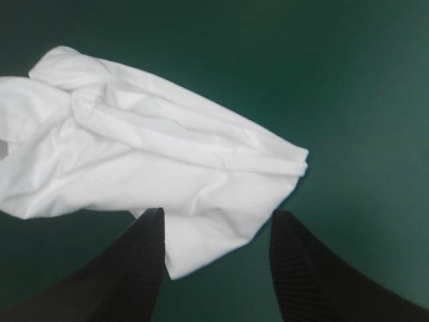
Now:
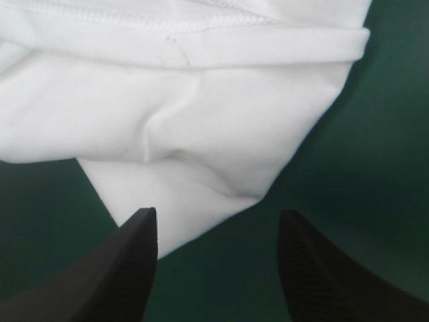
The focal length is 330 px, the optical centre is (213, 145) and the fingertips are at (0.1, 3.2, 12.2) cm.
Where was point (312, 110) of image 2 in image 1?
[280, 195]
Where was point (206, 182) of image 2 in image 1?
[220, 229]
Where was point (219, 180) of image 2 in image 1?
[229, 228]
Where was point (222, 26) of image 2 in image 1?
[242, 152]
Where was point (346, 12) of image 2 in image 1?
[296, 155]
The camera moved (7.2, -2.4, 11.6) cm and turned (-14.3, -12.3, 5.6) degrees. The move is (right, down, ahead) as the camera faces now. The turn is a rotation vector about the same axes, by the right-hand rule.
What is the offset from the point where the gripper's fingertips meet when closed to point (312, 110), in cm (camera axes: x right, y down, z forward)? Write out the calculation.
Same point in image 1: (280, 195)
Lens distortion: small
Corrected for the turn = (280, 195) rotated by (14.3, 12.3, -5.6) degrees = (359, 102)
Parallax in x = 359 - 312 = 47 px
Pixels from centre = 359 - 213 = 146 px
Depth = (focal length * move right - pixels from centre * move ahead) / parallax = (330 * 7.2 - 146 * 11.6) / 47 = (2376 - 1693.6) / 47 = 682.4 / 47 = 14.5 cm
Right of the camera = (x - centre x) * depth / focal length = (312 - 213) * 14.5 / 330 = 4.3 cm
Down from the camera = (y - centre y) * depth / focal length = (110 - 145) * 14.5 / 330 = -1.5 cm
Offset = (right, down, depth) - fingertips = (4.3, -1.5, 14.5) - (0.1, 3.2, 12.2) = (4.2, -4.7, 2.3) cm
Is that point where the fingertips would close? no
